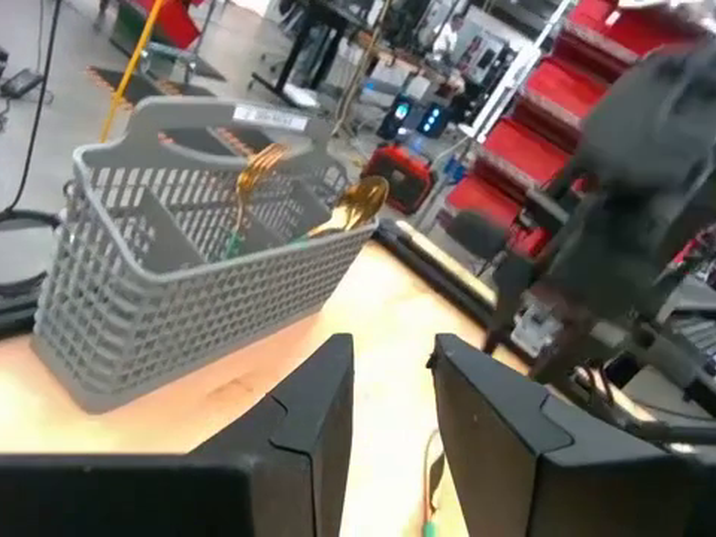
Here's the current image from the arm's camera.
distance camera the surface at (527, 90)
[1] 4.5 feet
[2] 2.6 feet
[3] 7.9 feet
3
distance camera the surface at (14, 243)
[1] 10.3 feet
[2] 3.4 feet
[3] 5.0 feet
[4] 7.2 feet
3
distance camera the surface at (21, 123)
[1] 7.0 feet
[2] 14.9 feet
1
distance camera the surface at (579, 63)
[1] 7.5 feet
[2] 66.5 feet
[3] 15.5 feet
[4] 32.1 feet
1
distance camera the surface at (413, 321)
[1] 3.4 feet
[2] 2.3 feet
2
